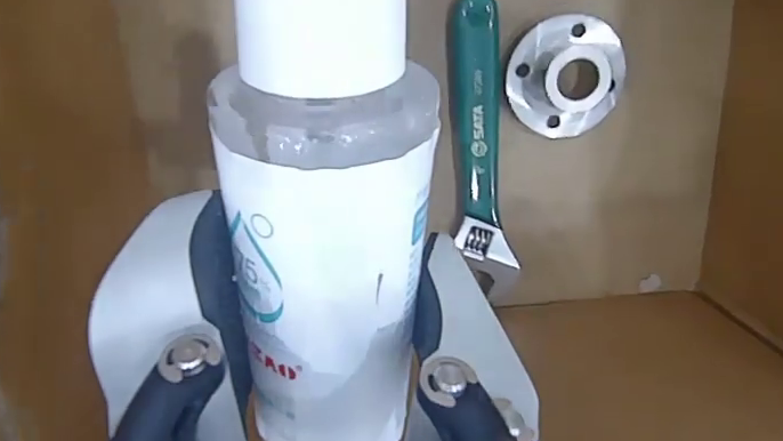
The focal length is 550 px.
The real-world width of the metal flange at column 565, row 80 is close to six centimetres.
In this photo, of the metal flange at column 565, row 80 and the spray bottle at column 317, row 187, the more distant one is the metal flange.
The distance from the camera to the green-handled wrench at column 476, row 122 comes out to twenty-seven centimetres.
